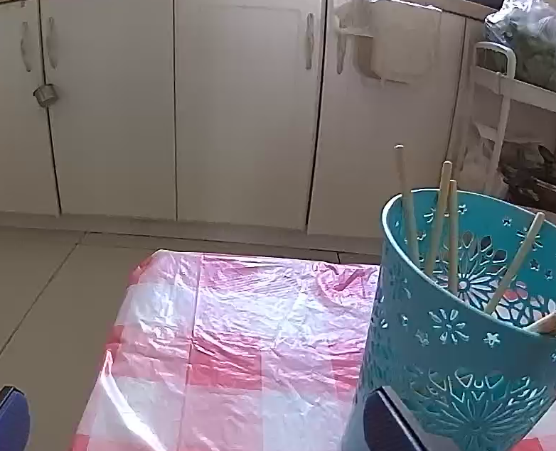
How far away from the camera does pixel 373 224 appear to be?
1242mm

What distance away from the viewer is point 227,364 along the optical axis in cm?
31.0

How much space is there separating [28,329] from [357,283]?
815mm

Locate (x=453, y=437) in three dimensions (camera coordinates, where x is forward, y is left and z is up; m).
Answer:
(0.170, -0.084, -0.091)

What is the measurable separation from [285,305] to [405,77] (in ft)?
2.501

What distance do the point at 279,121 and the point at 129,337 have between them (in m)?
0.875

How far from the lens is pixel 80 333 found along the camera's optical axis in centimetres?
89.8

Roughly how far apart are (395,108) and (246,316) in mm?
880

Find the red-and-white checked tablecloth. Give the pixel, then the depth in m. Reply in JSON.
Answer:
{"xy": [234, 448], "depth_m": 0.246}

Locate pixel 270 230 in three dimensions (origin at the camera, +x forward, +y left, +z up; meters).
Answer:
(1.262, 0.021, -0.014)

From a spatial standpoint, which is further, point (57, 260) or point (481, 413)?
point (57, 260)

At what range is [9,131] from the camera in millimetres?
1086

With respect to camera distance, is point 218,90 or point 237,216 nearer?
point 218,90

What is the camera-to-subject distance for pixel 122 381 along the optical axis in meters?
0.277

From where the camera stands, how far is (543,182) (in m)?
0.911

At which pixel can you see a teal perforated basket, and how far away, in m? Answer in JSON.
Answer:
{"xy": [481, 336], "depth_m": 0.144}

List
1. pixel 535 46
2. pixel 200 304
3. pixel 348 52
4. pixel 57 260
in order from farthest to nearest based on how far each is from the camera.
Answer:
pixel 57 260, pixel 348 52, pixel 535 46, pixel 200 304

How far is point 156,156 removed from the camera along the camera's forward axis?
3.773 ft

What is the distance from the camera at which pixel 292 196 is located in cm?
120.8
